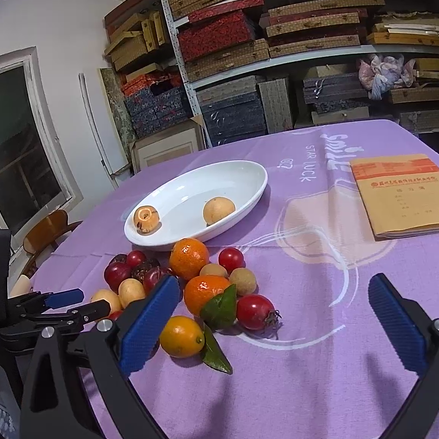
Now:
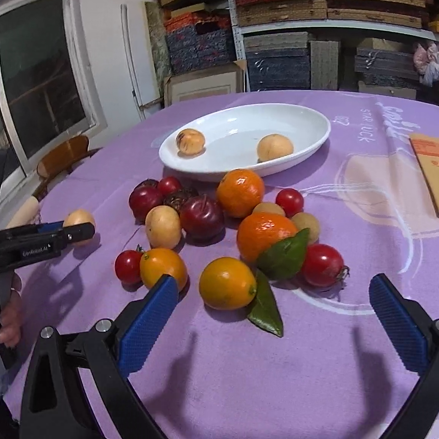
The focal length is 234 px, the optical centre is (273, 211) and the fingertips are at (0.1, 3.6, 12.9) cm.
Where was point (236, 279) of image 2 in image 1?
[184, 332]
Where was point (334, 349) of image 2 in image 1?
[275, 381]
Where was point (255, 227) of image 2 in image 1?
[193, 289]
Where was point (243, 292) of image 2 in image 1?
[191, 342]
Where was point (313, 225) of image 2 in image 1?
[248, 278]
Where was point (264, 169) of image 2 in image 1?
[210, 233]
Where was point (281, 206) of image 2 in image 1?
[223, 265]
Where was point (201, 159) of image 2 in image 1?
[159, 232]
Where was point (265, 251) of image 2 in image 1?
[203, 307]
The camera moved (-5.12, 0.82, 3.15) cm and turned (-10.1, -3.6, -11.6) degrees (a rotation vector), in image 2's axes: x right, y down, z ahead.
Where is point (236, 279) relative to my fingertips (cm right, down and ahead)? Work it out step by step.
Match in image 1: (184, 332)
Lens distortion: too large to triangulate
Depth by eye ≈ 14.2 cm
Right of the camera ≈ -2.3 cm
Down from the camera ≈ 4.3 cm
Offset = (right, down, depth) − fingertips = (-2.3, 4.3, 14.2) − (0.1, 3.6, 12.9) = (-2.4, 0.7, 1.3) cm
Between the fingers? maybe
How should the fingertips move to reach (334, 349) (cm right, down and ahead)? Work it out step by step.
Match in image 1: (275, 381)
Lens distortion: too large to triangulate
Depth by eye ≈ 12.7 cm
Right of the camera ≈ 3.9 cm
Down from the camera ≈ 8.9 cm
Offset = (right, down, depth) − fingertips = (3.9, 8.9, 12.7) − (0.1, 3.6, 12.9) = (3.8, 5.3, -0.2) cm
Between the fingers? no
